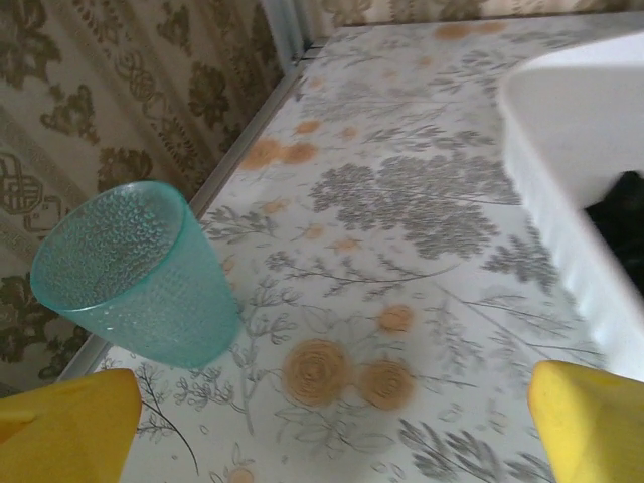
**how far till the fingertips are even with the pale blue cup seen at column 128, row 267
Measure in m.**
0.115m.

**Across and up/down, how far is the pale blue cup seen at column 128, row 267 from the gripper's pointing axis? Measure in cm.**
10.9cm left / 3.3cm down.

